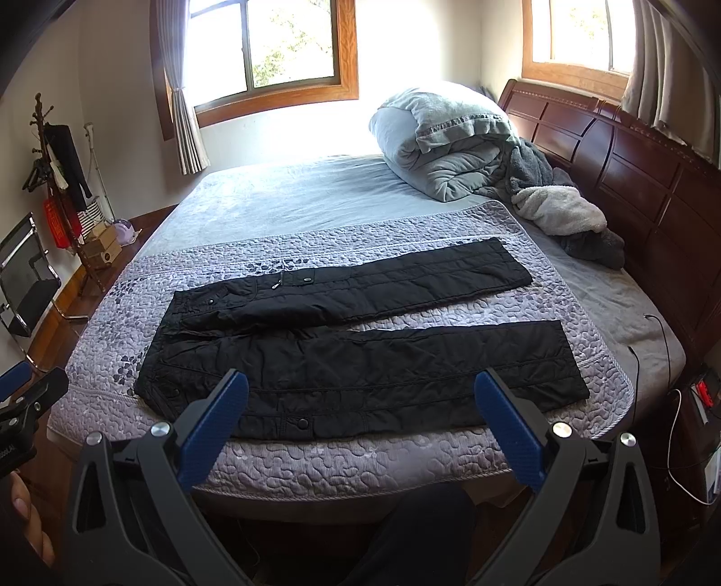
From the camera's viewpoint, is point 262,221 closer in than point 463,457? Write 1 for yes and 0 for no. 0
Please report the distance between the lens and point 226,221. 1.026 meters.
What depth does the camera see point 381,138 at? 1.214 meters.
I'd like to know how much farther point 480,117 is than point 147,343 from where the camera is. 0.302 meters.
Tell me how far into the scene point 309,370 sits, measured from the camera. 0.487 meters.
How far apart are point 226,221 and point 381,138 in real space, point to point? 0.830 meters.
